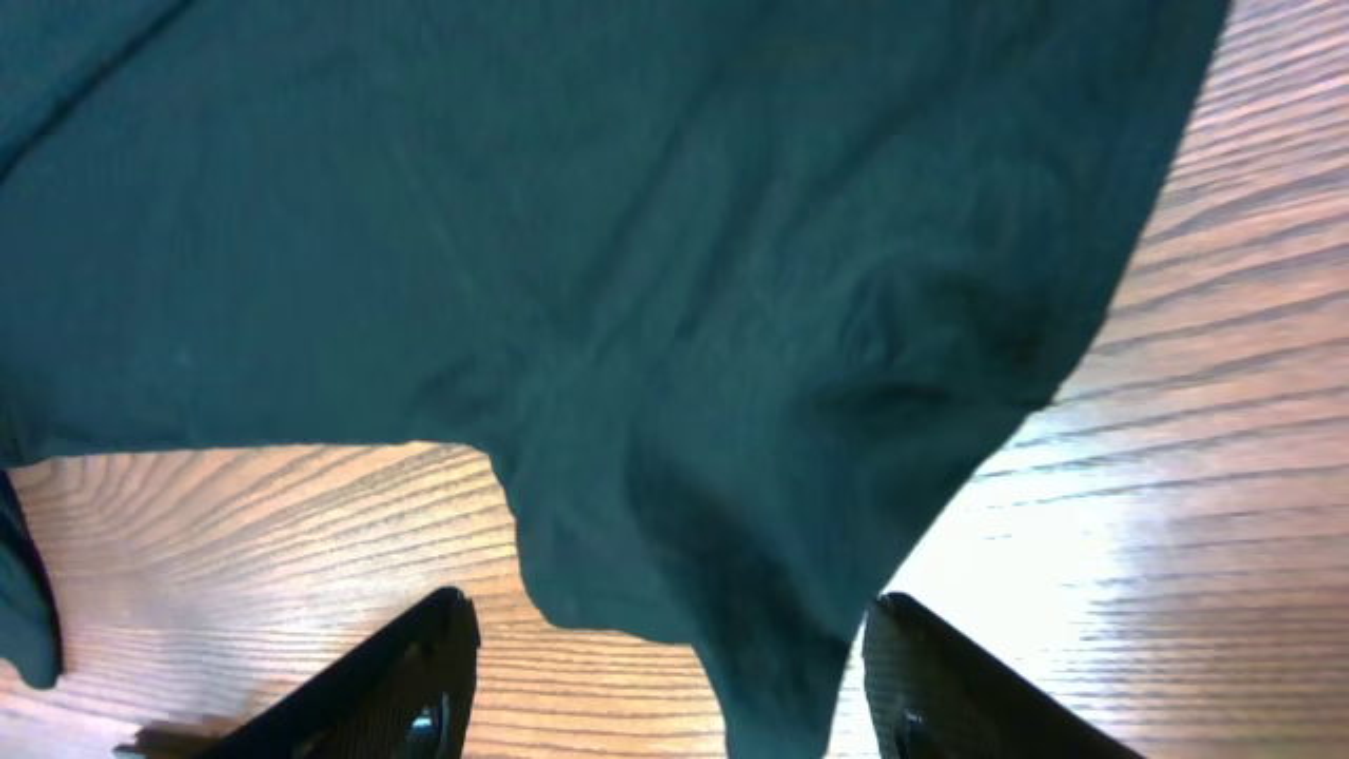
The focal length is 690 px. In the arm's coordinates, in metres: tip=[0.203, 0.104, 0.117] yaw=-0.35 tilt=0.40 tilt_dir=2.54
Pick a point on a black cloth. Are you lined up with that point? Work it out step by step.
Black cloth: pixel (686, 249)
Spot straight below the gripper: (825, 371)
Offset right in the image ≈ -0.046 m
Offset up in the image ≈ 0.032 m
Image right, in the arm's axes = (cos(yaw), sin(yaw)) = (cos(-0.35), sin(-0.35)) = (0.939, -0.343)
Image up, in the arm's axes = (-sin(yaw), cos(yaw)) = (0.343, 0.939)
Move = offset right * image right + offset up * image up = -0.046 * (0.939, -0.343) + 0.032 * (0.343, 0.939) = (-0.032, 0.046) m
Goal = tip + move = (0.203, 0.104) + (-0.032, 0.046) = (0.171, 0.150) m
Length of the move = sqrt((-0.032)^2 + 0.046^2) = 0.056 m
Lined up (within 0.02 m)? 0.056 >= 0.02, so no
